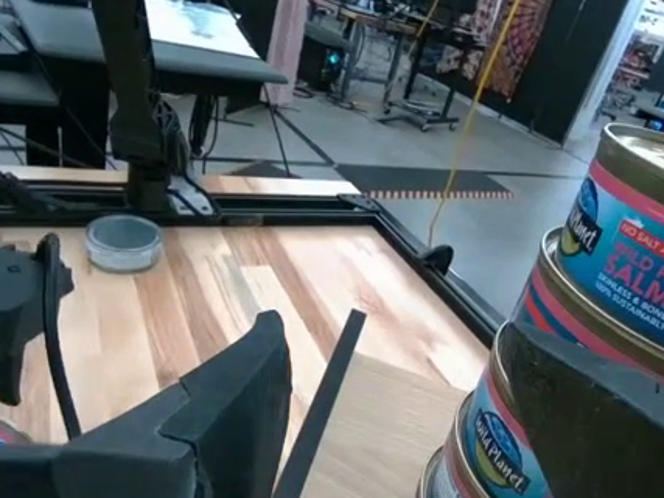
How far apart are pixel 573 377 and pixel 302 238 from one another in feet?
2.339

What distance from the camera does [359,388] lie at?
32.4 cm

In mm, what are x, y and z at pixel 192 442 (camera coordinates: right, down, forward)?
(-16, 23, 59)

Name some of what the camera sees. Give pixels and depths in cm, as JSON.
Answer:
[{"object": "single flat tin", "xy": [123, 241], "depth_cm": 64.2}]

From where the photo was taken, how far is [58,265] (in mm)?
298

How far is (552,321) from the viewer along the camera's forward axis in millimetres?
152

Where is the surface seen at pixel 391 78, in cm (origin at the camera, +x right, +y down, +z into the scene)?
(64.7, -184.5, 543.5)

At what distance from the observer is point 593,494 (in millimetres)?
72

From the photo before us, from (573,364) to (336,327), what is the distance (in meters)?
0.545

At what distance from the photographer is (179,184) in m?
0.771

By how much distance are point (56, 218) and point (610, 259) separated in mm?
672

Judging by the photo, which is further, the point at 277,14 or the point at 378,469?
the point at 277,14

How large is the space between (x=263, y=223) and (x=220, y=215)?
0.073 m

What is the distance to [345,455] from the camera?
0.277 m

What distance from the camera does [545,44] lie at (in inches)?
227.28

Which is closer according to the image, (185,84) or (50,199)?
(50,199)

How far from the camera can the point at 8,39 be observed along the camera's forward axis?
947mm

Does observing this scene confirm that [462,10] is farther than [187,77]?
Yes
